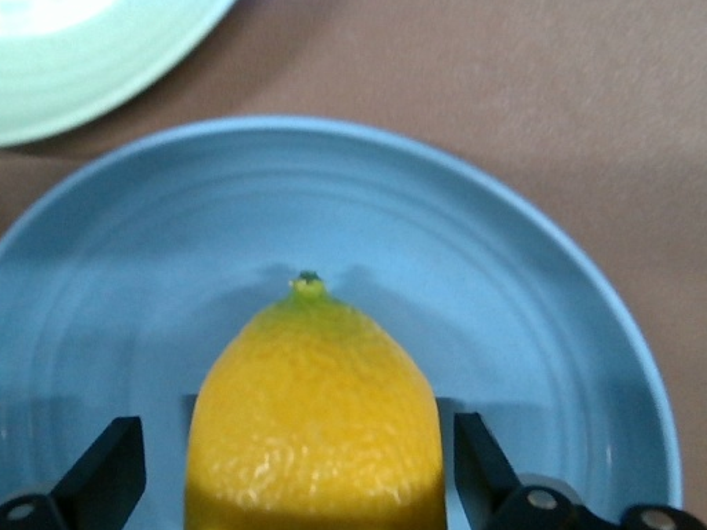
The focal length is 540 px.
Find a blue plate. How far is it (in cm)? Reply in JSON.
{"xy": [303, 211], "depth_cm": 14.2}
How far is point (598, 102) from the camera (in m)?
0.139
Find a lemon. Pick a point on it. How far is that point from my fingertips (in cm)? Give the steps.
Where the fingertips would meet: at (300, 421), depth ≈ 16.4 cm
Lemon: at (314, 419), depth ≈ 10.6 cm
Ahead = object depth - fingertip depth = 10.6 - 16.4 = -5.8 cm
Right of the fingertips ≈ 0.7 cm
Down from the fingertips ≈ -2.2 cm
Total distance = sqrt(ahead^2 + right^2 + down^2) = sqrt((-5.8)^2 + 0.7^2 + (-2.2)^2) = 6.2 cm
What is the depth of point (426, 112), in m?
0.145
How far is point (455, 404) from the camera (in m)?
0.149
